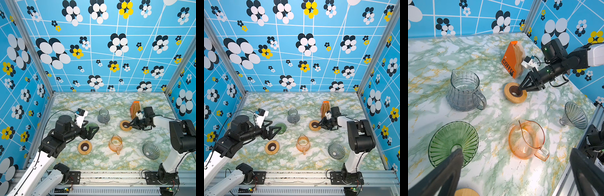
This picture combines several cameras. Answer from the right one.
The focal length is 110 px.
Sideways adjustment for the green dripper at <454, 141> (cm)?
16.3 centimeters left.

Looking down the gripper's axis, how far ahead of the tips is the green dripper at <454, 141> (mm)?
Approx. 146 millimeters.

